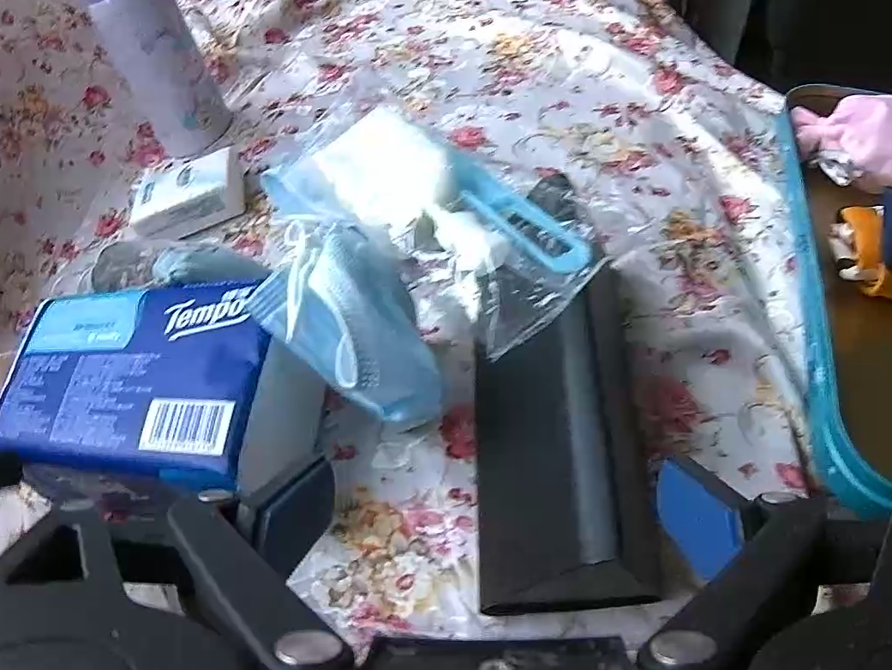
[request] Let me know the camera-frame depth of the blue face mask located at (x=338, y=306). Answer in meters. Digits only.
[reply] 0.21
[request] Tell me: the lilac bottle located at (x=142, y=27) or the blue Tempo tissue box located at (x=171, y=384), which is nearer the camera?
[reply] blue Tempo tissue box
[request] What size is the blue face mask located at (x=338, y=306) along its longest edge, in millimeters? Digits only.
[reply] 71
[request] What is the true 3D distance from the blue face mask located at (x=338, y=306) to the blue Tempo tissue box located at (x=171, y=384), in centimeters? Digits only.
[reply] 8
